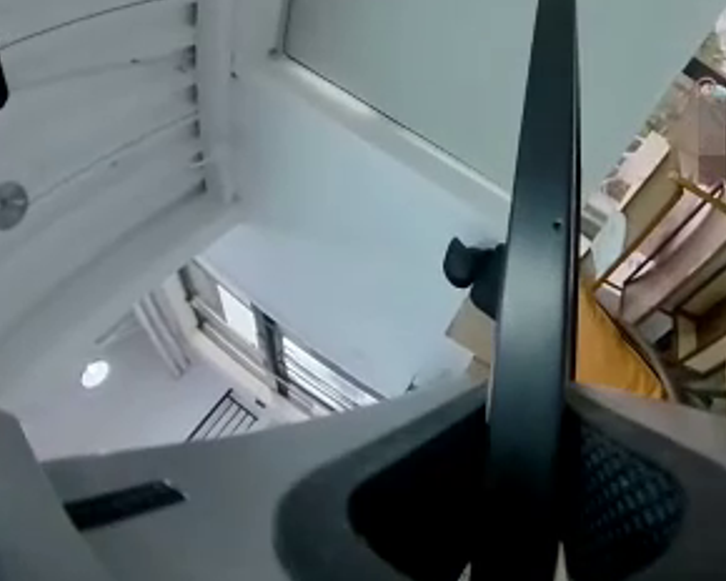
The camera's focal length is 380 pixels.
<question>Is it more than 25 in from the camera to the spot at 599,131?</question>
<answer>yes</answer>
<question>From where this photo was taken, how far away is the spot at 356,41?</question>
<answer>roughly 159.3 cm</answer>
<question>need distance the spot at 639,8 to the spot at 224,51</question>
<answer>roughly 195.5 cm</answer>
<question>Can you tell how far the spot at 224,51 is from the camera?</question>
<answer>roughly 182.7 cm</answer>
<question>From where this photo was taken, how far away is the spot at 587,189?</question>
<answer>roughly 134.5 cm</answer>
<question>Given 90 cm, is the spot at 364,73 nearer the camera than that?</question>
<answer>no</answer>
